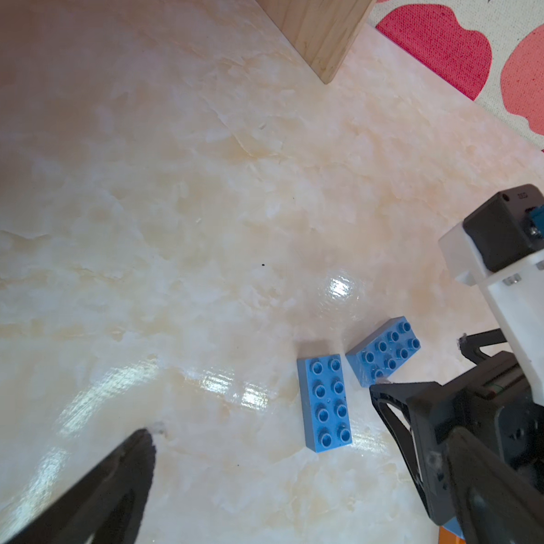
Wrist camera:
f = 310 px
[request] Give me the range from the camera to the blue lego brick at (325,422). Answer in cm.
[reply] 23.2 cm
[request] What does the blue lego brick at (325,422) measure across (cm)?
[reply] 3.5 cm
